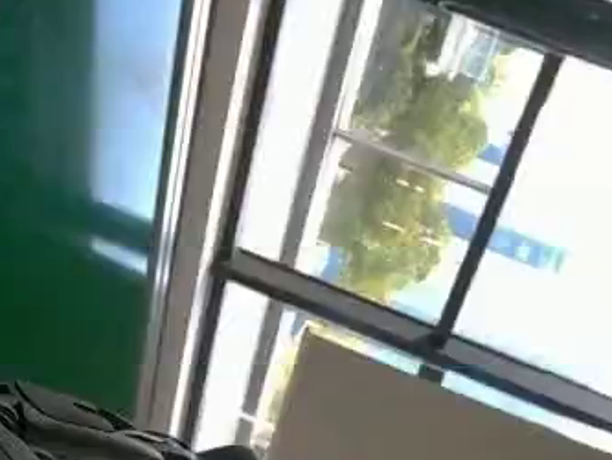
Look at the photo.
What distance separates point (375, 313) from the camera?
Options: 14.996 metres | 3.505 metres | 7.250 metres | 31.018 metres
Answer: 3.505 metres
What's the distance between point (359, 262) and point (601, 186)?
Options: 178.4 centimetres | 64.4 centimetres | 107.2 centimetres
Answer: 107.2 centimetres
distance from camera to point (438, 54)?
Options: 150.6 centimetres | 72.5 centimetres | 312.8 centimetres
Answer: 312.8 centimetres
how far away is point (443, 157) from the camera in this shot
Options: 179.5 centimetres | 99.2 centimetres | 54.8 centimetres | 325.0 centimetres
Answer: 325.0 centimetres
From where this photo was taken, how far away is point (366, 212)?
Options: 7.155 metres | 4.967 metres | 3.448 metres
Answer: 3.448 metres
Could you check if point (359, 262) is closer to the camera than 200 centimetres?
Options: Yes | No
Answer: No
